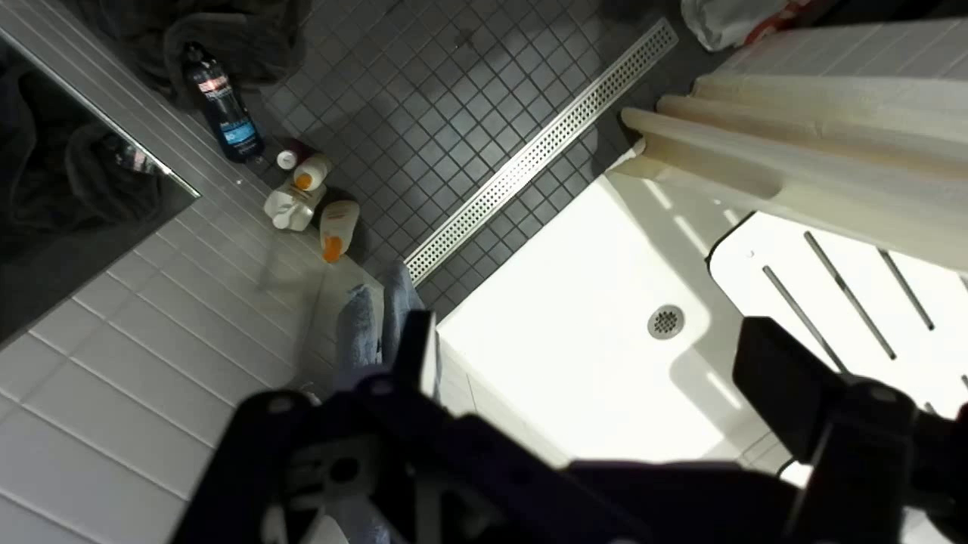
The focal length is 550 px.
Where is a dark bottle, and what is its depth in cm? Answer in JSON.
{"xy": [224, 109], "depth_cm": 103.9}
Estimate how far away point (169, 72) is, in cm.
99.1
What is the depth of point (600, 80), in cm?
125.7
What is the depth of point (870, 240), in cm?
71.2
